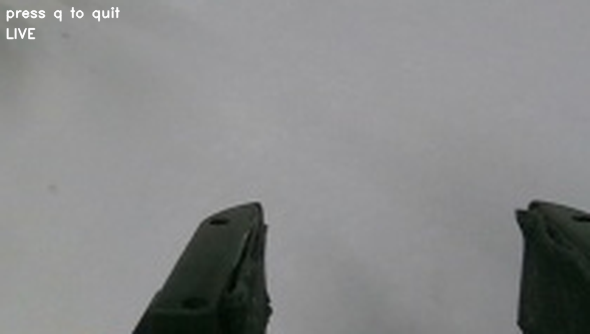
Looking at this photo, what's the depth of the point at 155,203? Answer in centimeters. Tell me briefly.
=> About 17.2 cm.
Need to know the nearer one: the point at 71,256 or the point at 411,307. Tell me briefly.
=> The point at 411,307 is closer to the camera.
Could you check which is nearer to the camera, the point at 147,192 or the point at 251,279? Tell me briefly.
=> The point at 251,279 is closest.
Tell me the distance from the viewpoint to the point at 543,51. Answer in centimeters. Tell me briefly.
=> Approximately 17.9 cm.
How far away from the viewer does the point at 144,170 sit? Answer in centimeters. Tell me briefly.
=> Approximately 18.0 cm.
